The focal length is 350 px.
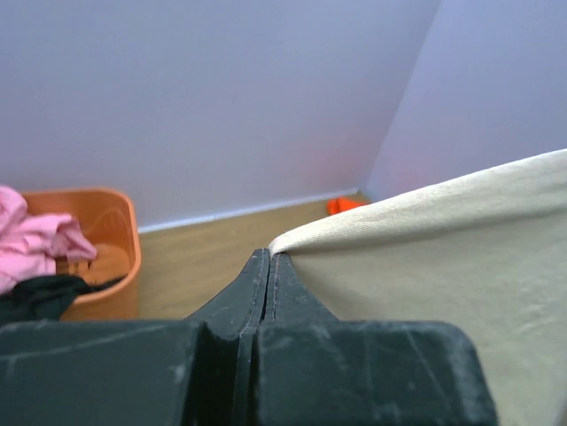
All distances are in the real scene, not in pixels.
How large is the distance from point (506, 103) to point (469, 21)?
228 millimetres

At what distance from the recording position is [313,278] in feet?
0.53

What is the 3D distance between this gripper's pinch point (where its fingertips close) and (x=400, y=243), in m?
0.07

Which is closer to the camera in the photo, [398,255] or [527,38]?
[398,255]

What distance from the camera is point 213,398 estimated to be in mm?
48

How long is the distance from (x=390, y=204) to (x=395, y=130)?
1008 millimetres

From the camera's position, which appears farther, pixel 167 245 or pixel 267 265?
pixel 167 245

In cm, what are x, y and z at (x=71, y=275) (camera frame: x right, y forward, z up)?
(-37.6, 60.1, -10.1)

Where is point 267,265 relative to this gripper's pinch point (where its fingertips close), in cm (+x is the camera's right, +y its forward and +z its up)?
(0.0, -3.0, 0.0)

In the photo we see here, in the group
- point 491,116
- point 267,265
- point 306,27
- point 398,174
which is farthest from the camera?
point 398,174

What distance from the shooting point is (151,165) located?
2.532ft

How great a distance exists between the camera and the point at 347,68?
87.0 centimetres

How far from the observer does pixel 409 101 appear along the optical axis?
1026mm

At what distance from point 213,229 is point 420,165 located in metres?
0.64

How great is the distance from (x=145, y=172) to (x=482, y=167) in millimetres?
821

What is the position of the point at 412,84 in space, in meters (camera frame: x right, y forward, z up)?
(0.370, 1.007, 0.389)

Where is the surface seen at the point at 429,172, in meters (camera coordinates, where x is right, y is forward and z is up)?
(0.420, 1.012, 0.133)

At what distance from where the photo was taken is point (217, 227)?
93.4 centimetres

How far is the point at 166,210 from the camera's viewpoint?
87.3cm

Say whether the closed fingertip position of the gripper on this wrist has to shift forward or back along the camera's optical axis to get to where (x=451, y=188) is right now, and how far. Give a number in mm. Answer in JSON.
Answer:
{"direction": "forward", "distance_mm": 30}

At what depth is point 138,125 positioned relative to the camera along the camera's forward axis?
2.293 ft

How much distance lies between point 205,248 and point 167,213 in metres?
0.13

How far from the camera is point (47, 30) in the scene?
53.2cm

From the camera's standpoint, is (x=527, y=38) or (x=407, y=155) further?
(x=407, y=155)

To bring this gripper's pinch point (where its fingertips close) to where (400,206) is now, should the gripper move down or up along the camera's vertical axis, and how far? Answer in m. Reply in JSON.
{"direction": "up", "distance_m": 0.022}

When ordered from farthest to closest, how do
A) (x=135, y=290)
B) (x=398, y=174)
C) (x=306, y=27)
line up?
(x=398, y=174) > (x=306, y=27) > (x=135, y=290)

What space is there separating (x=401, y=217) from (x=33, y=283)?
62.2 cm
